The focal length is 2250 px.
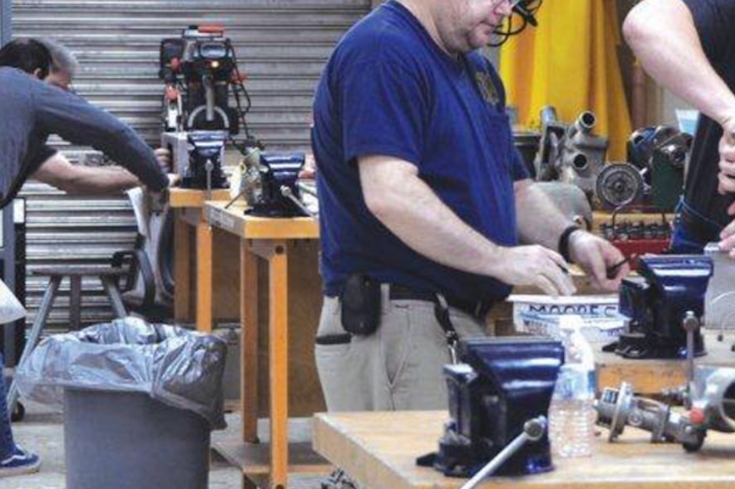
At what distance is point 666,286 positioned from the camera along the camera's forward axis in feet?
11.0

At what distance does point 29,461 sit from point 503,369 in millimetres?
5406

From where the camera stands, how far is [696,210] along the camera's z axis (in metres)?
4.41

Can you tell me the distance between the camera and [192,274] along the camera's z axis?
823 centimetres

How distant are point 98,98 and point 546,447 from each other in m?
8.80

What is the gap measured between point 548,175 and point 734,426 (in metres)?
5.35

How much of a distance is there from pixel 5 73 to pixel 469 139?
350 cm

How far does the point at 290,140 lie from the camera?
11.4m

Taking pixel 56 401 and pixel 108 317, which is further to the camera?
pixel 108 317

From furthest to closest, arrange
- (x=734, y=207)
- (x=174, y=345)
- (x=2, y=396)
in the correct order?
1. (x=2, y=396)
2. (x=174, y=345)
3. (x=734, y=207)

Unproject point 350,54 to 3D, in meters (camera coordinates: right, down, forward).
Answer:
(-0.03, -0.35, 4.12)

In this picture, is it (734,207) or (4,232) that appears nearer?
(734,207)

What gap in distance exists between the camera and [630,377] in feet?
11.0

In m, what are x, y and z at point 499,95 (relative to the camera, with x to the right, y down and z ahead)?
(0.26, -0.30, 4.44)

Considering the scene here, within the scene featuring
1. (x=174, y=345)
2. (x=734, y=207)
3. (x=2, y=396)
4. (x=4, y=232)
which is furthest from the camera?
(x=4, y=232)

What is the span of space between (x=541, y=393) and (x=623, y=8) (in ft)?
26.1

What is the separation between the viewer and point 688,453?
2717mm

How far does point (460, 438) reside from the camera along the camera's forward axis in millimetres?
2544

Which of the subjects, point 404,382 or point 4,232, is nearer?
point 404,382

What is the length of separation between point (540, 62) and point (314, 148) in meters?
6.11

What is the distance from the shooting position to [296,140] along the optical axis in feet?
37.4

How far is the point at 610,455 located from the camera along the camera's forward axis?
107 inches

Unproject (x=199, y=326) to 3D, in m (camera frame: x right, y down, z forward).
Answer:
(-0.55, 0.27, 7.40)
